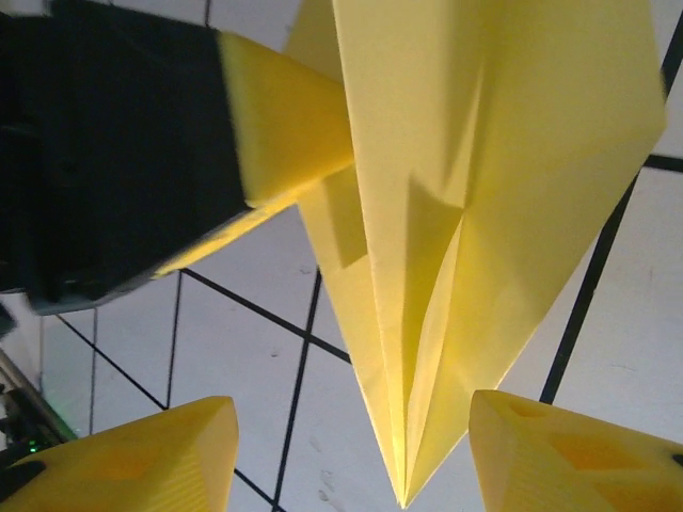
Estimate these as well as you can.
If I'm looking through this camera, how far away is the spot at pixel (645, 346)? 12.1 cm
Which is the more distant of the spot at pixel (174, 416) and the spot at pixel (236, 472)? The spot at pixel (236, 472)
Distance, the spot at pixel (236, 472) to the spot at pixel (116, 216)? 20.1 cm
